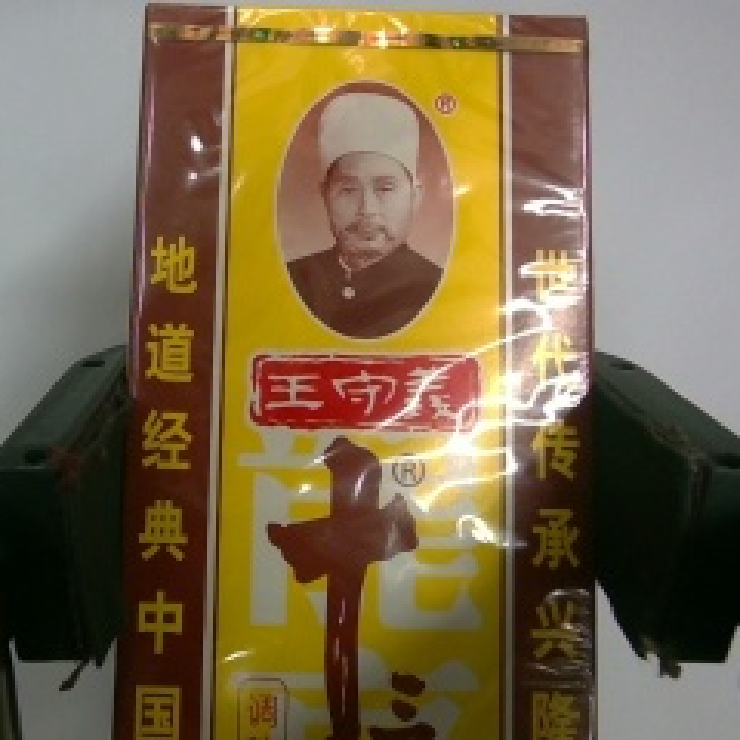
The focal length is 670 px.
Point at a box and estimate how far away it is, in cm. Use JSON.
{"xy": [359, 383], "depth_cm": 7.9}
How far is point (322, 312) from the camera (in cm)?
7.9
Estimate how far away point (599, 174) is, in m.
0.165
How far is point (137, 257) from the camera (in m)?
0.080
